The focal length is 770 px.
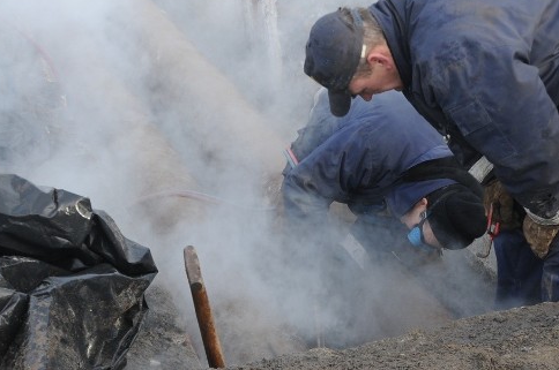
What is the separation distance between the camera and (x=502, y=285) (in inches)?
161

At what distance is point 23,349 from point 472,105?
1656mm

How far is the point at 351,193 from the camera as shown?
4.24 meters

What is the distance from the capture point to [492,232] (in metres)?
3.68

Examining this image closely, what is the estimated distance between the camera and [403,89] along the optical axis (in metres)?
2.97

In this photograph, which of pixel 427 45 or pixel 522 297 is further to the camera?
pixel 522 297

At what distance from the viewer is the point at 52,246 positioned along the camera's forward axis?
2695mm

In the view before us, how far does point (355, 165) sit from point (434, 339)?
1.34 meters

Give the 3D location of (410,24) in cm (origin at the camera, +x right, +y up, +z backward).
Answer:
(48, 59, -279)

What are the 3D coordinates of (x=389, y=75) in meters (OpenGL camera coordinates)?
(0.42, 0.42, -2.90)

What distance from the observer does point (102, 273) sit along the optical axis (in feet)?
9.03

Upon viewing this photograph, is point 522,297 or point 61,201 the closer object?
point 61,201

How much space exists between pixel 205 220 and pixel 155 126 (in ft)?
6.28

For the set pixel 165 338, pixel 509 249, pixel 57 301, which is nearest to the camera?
pixel 57 301

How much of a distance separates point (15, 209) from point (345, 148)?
6.07 ft

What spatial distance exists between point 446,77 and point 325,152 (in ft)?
4.97

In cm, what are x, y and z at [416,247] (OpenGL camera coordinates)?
(79, -36, -437)

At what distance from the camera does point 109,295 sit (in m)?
2.76

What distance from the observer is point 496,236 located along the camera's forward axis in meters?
3.90

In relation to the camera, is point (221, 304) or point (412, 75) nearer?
point (412, 75)

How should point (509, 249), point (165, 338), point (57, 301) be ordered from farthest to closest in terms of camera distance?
point (509, 249)
point (165, 338)
point (57, 301)

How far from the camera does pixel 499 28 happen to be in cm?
258

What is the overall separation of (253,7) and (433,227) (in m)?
4.14
